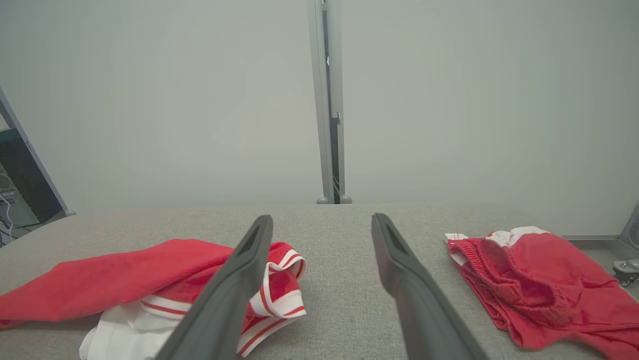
1. What is the direct line distance between the spot at pixel <143, 309> and the garment located at <125, 275>?
(1) 4.3 cm
(2) 19.6 cm
(3) 9.1 cm
1
2. Let me know the depth of the garment located at <125, 275>.
(1) 42.7 cm
(2) 24.4 cm
2
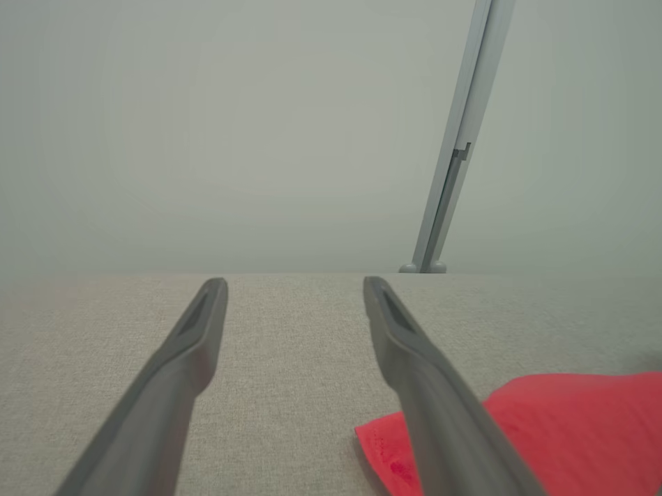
3. What is the direct line distance between the grey upright post located at <454, 157> and the spot at pixel <507, 177>?
(1) 3.8 cm
(2) 5.8 cm
(3) 8.8 cm
(4) 13.3 cm
4
4. Let me know the depth of the grey upright post located at <454, 157>.
(1) 122.7 cm
(2) 209.5 cm
(3) 357.6 cm
(4) 71.8 cm
4
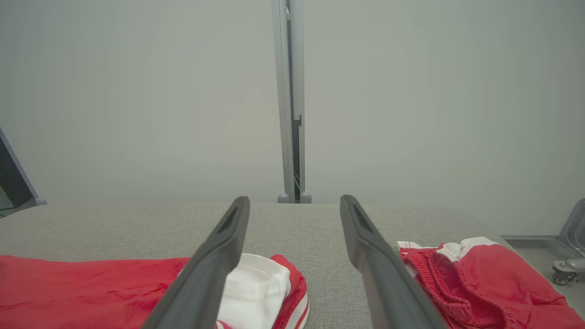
5. What is the direct line distance between the spot at pixel <171, 120> and the white sleeve located at <256, 288>?
(1) 31.4 cm
(2) 65.7 cm
(3) 7.2 cm
(4) 15.0 cm
2
6. Let me know the depth of the white sleeve located at <256, 288>.
(1) 15.0 cm
(2) 21.3 cm
(3) 10.6 cm
2
